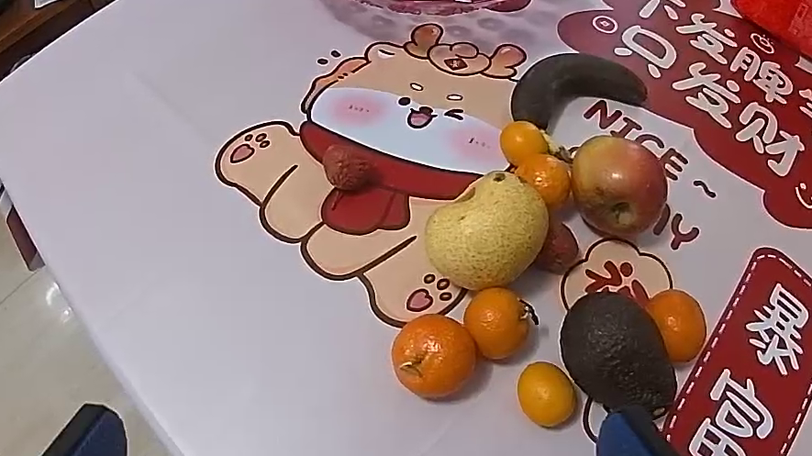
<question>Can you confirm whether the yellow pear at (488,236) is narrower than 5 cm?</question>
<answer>no</answer>
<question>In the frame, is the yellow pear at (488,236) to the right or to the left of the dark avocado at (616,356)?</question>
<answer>left</answer>
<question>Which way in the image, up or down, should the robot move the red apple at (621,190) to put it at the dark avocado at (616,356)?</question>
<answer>down</answer>
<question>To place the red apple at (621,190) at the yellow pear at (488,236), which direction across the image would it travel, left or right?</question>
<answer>left</answer>
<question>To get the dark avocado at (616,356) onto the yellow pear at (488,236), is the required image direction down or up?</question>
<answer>up</answer>
